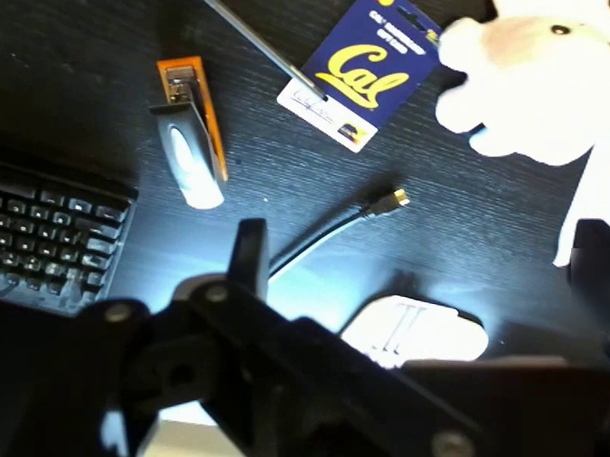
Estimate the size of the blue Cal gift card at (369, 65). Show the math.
Actual span ≈ 13.2 cm
Edge pixels: (317, 127), (417, 8)
Span in the image = √((417 - 317)² + (127 - 8)²) = 155 px
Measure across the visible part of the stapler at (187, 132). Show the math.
Actual span ≈ 12.5 cm
Edge pixels: (168, 60), (208, 208)
Span in the image = √((208 - 168)² + (208 - 60)²) = 153 px
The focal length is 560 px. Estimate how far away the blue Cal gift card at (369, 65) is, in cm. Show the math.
Distance from the camera = focal length × actual span / span in the image = 560 × 13.2 / 155 = 47.7 cm
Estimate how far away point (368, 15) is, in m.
0.450
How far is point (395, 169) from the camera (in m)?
0.544
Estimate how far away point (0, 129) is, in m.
0.486
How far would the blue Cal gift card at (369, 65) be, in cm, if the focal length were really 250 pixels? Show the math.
Distance from the camera = focal length × actual span / span in the image = 250 × 13.2 / 155 = 21.3 cm
